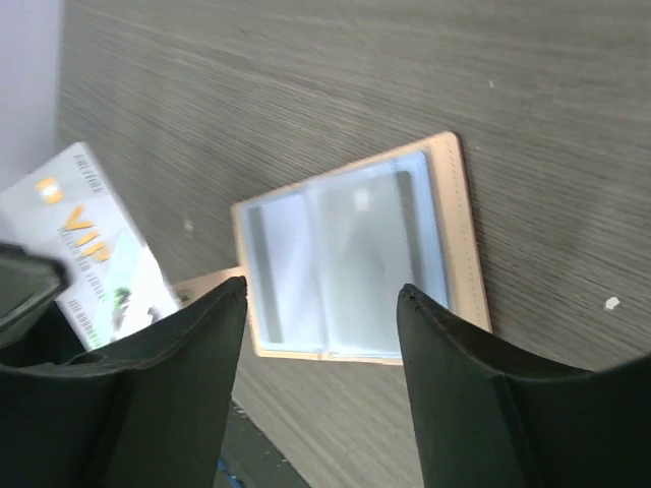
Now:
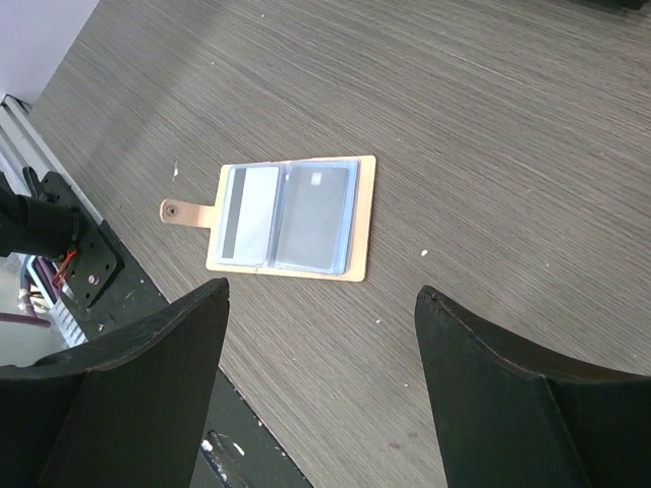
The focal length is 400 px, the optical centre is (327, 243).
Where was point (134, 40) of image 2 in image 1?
[101, 66]
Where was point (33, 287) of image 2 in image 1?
hidden
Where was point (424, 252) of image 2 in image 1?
[613, 302]
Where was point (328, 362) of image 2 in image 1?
out of view
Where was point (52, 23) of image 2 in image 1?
[34, 81]
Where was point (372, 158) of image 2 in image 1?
[449, 135]
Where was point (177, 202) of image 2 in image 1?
[188, 282]
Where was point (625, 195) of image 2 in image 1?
out of view
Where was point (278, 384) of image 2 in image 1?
out of view
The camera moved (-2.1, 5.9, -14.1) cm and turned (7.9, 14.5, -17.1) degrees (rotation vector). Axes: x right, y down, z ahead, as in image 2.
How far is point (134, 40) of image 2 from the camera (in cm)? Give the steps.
Match in image 1: (101, 66)
Lens distortion: small
With the camera's turn undone = (101, 66) rotated by (-7.9, -14.5, 17.1) degrees = (33, 24)
Disparity in x = 33 - 134 = -101 px
Pixels from centre = 33 - 327 = -294 px
Depth = (focal length * move right - pixels from centre * move ahead) / disparity = (400 * (-2.1) - (-294) * (-14.1)) / (-101) = (-840 - 4145.4) / (-101) = -4985.4 / (-101) = 49.4 cm
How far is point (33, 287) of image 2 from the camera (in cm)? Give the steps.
Match in image 1: hidden, so can't triangulate
Estimated depth ≈ 48.8 cm
